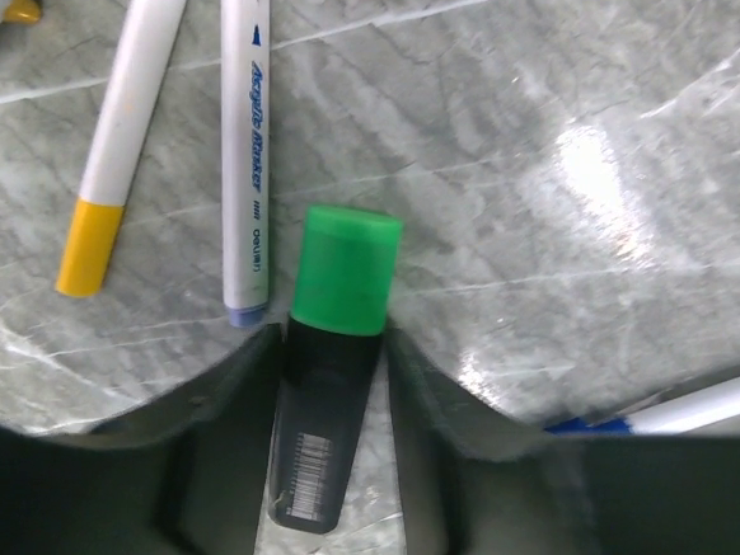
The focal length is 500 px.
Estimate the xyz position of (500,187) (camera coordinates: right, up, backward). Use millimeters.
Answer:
(36, 25, -140)

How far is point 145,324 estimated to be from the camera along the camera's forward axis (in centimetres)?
15.7

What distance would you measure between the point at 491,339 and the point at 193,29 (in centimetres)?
12.3

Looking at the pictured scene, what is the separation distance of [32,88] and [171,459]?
134 mm

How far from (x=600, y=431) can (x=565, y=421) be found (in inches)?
0.45

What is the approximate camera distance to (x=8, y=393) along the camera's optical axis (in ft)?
0.548

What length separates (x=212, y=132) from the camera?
0.462 ft

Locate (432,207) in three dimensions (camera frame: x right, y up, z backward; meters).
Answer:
(0.018, 0.020, -0.143)

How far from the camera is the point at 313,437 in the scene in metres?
0.147

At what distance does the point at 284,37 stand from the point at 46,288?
0.357 ft

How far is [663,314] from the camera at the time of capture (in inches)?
5.77

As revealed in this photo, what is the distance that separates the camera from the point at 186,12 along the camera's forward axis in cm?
13.3

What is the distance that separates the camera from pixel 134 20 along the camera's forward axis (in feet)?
0.422

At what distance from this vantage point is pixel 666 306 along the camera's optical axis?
0.146 metres

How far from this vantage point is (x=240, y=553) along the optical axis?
0.317 feet

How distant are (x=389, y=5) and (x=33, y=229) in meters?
0.126

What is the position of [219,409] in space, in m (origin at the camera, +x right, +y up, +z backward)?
(-0.026, -0.022, -0.084)

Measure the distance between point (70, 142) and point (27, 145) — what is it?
1.4 cm
